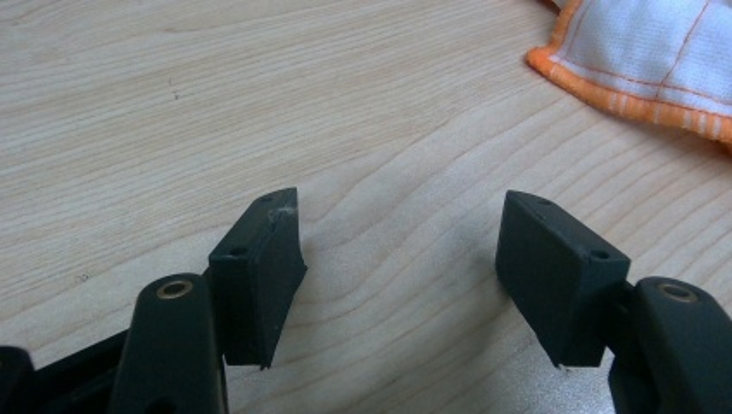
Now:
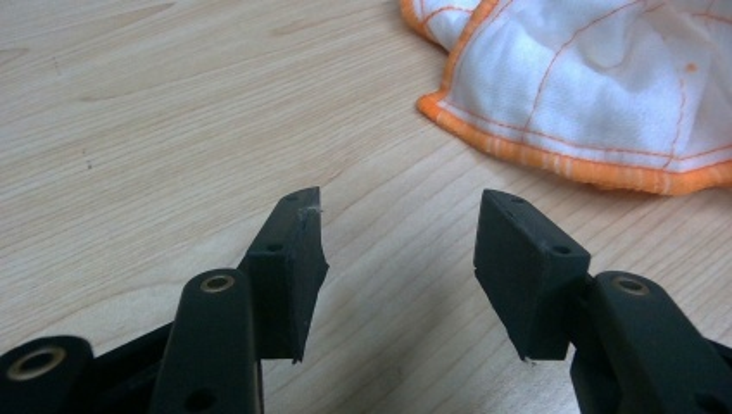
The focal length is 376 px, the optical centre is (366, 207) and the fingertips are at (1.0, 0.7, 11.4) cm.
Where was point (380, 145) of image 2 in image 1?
[488, 97]
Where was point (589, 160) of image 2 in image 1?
out of view
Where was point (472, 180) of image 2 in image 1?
[590, 139]
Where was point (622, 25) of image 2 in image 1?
out of view
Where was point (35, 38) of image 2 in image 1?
out of view
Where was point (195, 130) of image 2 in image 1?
[287, 67]
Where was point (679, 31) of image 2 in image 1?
out of view
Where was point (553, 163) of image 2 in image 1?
[697, 121]
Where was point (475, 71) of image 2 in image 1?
[604, 19]
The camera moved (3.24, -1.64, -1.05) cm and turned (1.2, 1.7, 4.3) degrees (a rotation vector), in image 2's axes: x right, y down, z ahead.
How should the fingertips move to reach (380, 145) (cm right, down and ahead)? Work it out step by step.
Same point in image 1: (488, 97)
Lens distortion: small
Corrected for the turn = (488, 97) rotated by (-1.2, -1.7, -4.3) degrees = (467, 98)
Disparity in x = 467 - 380 = 87 px
Pixels from centre = 467 - 366 = 101 px
Depth = (focal length * move right - pixels from centre * move ahead) / disparity = (376 * 3.24 - 101 * (-1.05)) / 87 = (1218.24 - (-106.05)) / 87 = 1324.29 / 87 = 15.2 cm
Right of the camera = (x - centre x) * depth / focal length = (380 - 366) * 15.2 / 376 = 0.6 cm
Down from the camera = (y - centre y) * depth / focal length = (145 - 207) * 15.2 / 376 = -2.5 cm
Offset = (right, down, depth) - fingertips = (0.6, -2.5, 15.2) - (1.0, 0.7, 11.4) = (-0.4, -3.2, 3.8) cm
Between the fingers? no
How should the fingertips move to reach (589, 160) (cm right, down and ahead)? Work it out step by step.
Same point in image 1: out of view, so can't triangulate
Estimated depth ≈ 12.7 cm
Right of the camera = (x - centre x) * depth / focal length = (589 - 366) * 12.7 / 376 = 7.5 cm
Down from the camera = (y - centre y) * depth / focal length = (160 - 207) * 12.7 / 376 = -1.6 cm
Offset = (right, down, depth) - fingertips = (7.5, -1.6, 12.7) - (1.0, 0.7, 11.4) = (6.5, -2.3, 1.3) cm
Between the fingers? no
